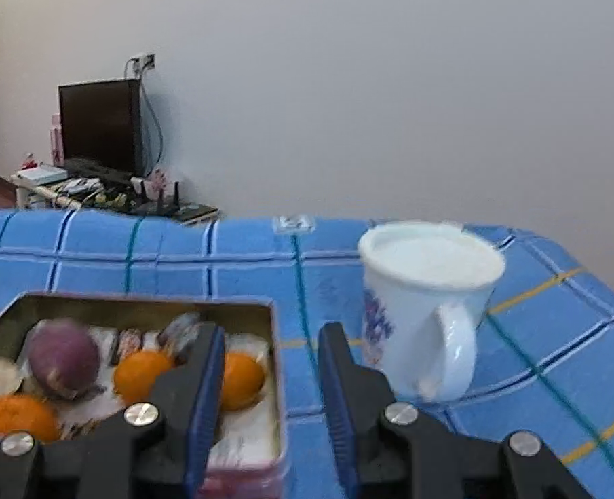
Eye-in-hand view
Which sits further from the lens, the white flowered mug at column 421, row 310 or point column 551, row 165?
Point column 551, row 165.
How do point column 51, row 201 and the purple fruit at column 63, row 356 compare, which is closer to the camera?
The purple fruit at column 63, row 356 is closer.
how far is point column 49, row 154 from the white flowered mug at column 421, row 310 in real life
Around 305.5 cm.
How far into the scene is point column 233, row 304, counting from the camera?
Maybe 29.2 cm.
If you stretched a string from point column 51, row 201 straight to the purple fruit at column 63, row 356, how long would it be?
The distance is about 204.6 cm.
Could you work out the distance between point column 551, row 165 and point column 452, row 199?
About 31.1 cm.
Guess how far point column 223, row 411 is from the lens.
That's 24.4 cm.
